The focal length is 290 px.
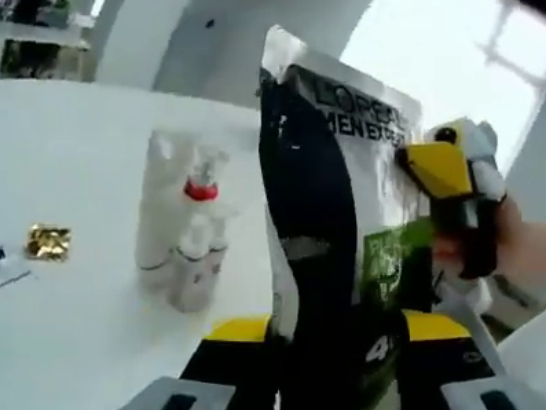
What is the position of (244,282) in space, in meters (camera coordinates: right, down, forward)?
(-0.042, 0.107, 0.396)

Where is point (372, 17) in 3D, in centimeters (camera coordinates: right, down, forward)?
(80.8, -166.8, 208.2)

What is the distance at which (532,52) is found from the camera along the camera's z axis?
1391 mm

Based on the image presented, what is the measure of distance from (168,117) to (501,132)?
89.37 inches

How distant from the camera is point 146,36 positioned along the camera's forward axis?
223.5 cm

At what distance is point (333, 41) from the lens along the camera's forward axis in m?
2.279

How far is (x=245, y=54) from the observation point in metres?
2.682

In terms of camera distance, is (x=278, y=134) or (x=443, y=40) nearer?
(x=278, y=134)

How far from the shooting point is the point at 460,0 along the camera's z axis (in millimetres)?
1644

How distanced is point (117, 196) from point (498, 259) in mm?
524

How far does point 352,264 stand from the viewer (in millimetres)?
98

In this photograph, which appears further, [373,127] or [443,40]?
[443,40]

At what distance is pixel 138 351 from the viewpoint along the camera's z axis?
23.9cm

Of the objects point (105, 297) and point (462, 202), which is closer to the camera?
point (462, 202)

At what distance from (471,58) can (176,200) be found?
2.484 metres

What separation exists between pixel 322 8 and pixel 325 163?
9.353 feet

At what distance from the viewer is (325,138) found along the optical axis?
0.308ft

